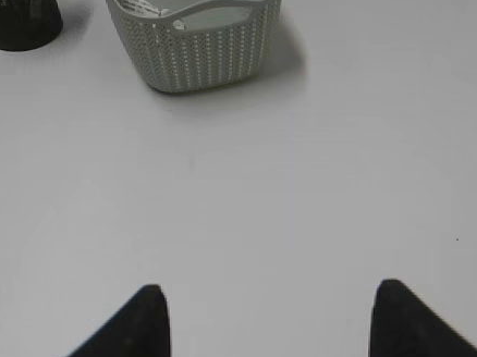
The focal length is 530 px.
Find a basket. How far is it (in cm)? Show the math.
Pixel: (213, 39)
Opposite edges: (118, 32), (271, 32)
Apparent size = 271 - 118 = 153 px
Actual size ~ 13.2 cm
Depth = focal length * actual size / apparent size = 530 * 13.2 / 153 = 45.7 cm
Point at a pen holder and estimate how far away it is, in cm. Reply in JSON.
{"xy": [10, 9], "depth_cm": 50.4}
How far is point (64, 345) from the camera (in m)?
0.347
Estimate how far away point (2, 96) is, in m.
0.490
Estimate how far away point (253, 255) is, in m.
0.392
